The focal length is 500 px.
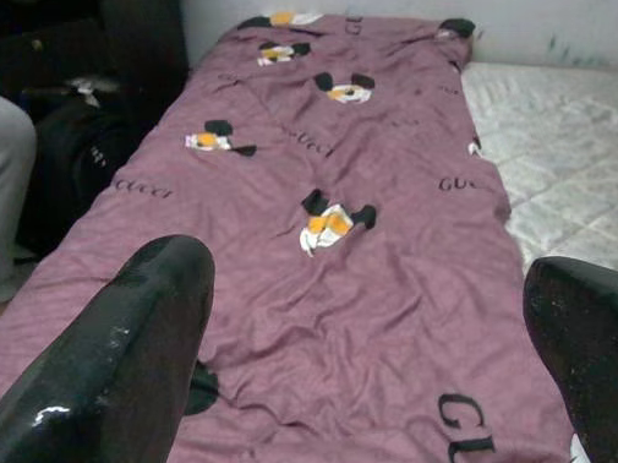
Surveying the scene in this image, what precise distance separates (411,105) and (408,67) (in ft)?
0.62

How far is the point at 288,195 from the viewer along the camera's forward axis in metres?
0.72

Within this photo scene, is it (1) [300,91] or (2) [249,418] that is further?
(1) [300,91]

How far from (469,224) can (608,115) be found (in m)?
0.58

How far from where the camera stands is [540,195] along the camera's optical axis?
2.437 ft

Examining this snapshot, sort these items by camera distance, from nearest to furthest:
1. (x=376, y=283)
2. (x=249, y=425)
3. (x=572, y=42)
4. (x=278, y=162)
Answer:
(x=249, y=425) → (x=376, y=283) → (x=278, y=162) → (x=572, y=42)

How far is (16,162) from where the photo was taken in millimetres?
891

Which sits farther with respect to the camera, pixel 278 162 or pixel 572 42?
pixel 572 42

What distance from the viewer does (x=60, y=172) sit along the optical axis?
3.226ft

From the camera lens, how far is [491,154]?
33.35 inches

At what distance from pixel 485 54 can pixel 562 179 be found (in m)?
0.59

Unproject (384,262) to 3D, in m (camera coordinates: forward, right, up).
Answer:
(0.589, 0.091, -0.038)

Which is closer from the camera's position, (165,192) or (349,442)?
(349,442)

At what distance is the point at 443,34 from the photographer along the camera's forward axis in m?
1.16

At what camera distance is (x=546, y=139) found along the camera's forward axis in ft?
2.93

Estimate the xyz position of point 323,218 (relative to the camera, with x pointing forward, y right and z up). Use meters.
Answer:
(0.668, 0.021, 0.017)

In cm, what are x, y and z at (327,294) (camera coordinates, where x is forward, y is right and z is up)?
(54.6, 2.1, -7.0)

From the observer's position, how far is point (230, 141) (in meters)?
0.85

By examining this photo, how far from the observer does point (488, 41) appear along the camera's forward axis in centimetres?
122.3

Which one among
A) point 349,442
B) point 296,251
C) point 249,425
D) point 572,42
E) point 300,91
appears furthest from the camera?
point 572,42

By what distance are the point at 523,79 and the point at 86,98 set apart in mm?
978

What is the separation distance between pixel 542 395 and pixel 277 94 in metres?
0.73

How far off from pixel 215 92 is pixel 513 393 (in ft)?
2.57
